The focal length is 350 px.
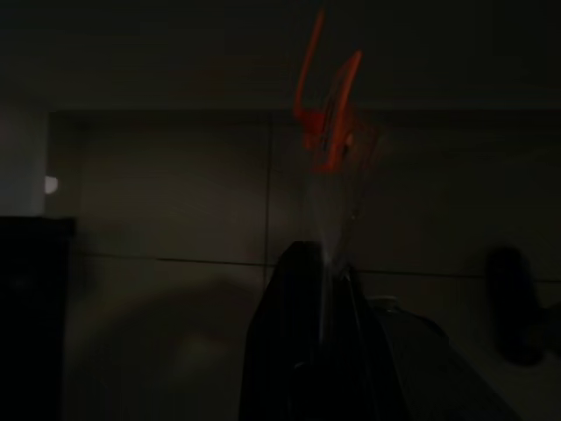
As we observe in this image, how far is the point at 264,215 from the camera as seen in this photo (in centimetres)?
66.6

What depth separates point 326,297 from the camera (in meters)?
0.078

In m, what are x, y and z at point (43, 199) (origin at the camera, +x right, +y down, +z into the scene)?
(-0.435, -0.021, 0.636)

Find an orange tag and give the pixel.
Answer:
(332, 113)

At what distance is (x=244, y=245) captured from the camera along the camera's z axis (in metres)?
0.674

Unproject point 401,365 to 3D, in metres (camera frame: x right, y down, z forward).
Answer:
(0.053, 0.068, 0.153)

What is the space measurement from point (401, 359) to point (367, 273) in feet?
1.581

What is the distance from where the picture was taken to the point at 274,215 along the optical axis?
66.2cm

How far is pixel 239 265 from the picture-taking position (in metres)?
0.674

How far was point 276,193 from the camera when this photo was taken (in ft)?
2.171

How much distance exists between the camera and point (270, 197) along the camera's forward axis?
0.665m

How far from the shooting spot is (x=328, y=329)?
74 mm
